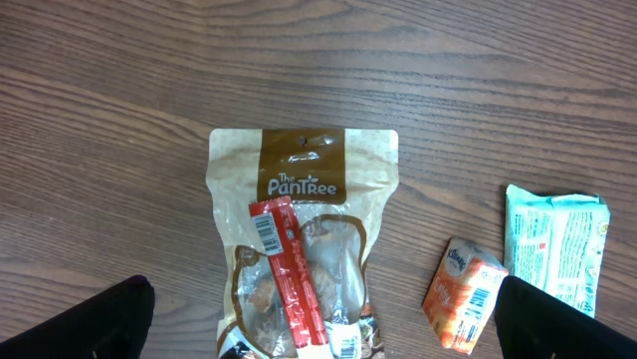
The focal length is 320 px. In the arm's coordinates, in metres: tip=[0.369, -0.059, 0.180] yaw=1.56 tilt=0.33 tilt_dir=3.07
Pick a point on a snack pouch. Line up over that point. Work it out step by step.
Snack pouch: pixel (330, 168)
Where the gripper would land: (314, 196)
Offset right in the image ~ 0.013 m
Offset up in the image ~ 0.021 m
Image right, in the arm's axes = (cos(yaw), sin(yaw)) = (cos(1.56), sin(1.56)) = (0.011, 1.000)
Image up, in the arm's axes = (-sin(yaw), cos(yaw)) = (-1.000, 0.011)
Move = offset right * image right + offset up * image up = 0.013 * (0.011, 1.000) + 0.021 * (-1.000, 0.011) = (-0.021, 0.013) m
Target = tip + move = (0.369, -0.059) + (-0.021, 0.013) = (0.348, -0.046) m
Distance to move = sqrt((-0.021)**2 + 0.013**2) = 0.025 m
Lined up before moving (within 0.02 m)? 0.025 >= 0.02, so no
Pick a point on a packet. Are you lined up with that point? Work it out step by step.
Packet: pixel (555, 230)
Where the gripper would land: (314, 196)
Offset right in the image ~ 0.195 m
Offset up in the image ~ -0.027 m
Image right, in the arm's axes = (cos(yaw), sin(yaw)) = (cos(1.56), sin(1.56)) = (0.011, 1.000)
Image up, in the arm's axes = (-sin(yaw), cos(yaw)) = (-1.000, 0.011)
Move = offset right * image right + offset up * image up = 0.195 * (0.011, 1.000) + (-0.027) * (-1.000, 0.011) = (0.029, 0.195) m
Target = tip + move = (0.369, -0.059) + (0.029, 0.195) = (0.398, 0.136) m
Distance to move = sqrt(0.029**2 + 0.195**2) = 0.197 m
Lined up (within 0.02 m)? 0.197 >= 0.02, so no
